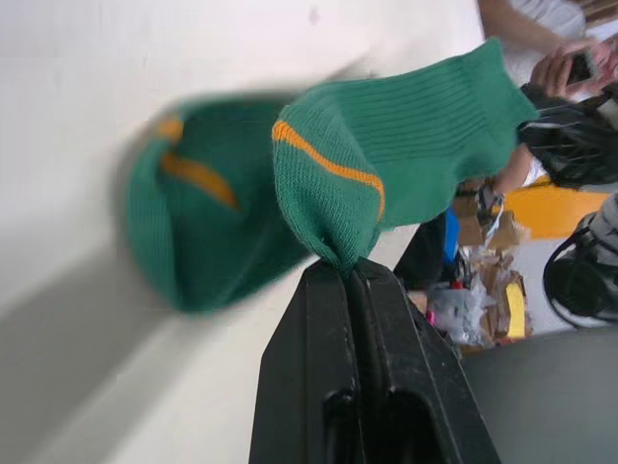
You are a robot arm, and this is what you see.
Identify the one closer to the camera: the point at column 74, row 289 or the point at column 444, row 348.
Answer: The point at column 444, row 348
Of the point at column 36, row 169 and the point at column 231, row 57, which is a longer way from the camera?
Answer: The point at column 231, row 57
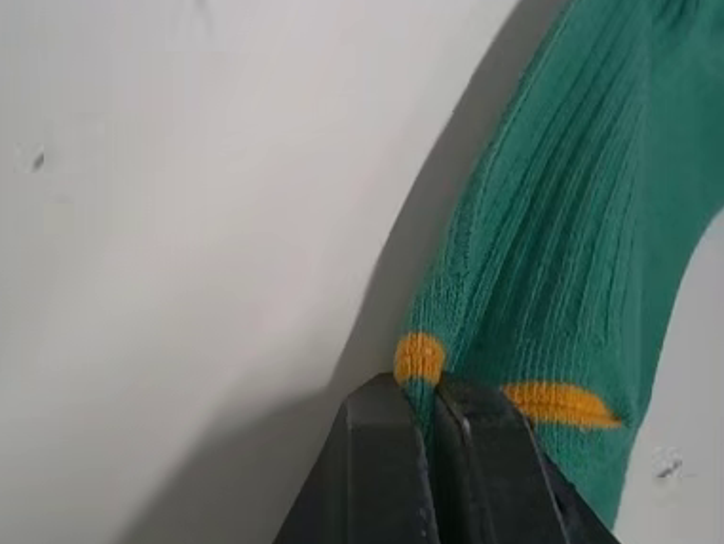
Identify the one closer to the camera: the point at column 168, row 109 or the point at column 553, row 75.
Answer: The point at column 168, row 109
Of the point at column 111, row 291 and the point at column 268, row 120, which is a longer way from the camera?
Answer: The point at column 268, row 120
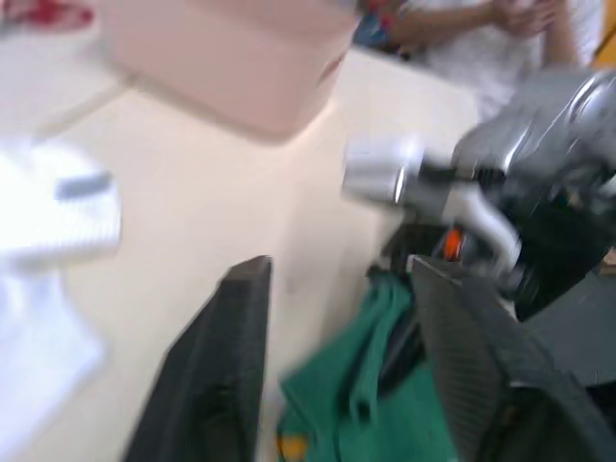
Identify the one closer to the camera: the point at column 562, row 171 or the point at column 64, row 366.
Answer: The point at column 64, row 366
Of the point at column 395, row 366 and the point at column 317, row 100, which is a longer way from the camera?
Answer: The point at column 317, row 100
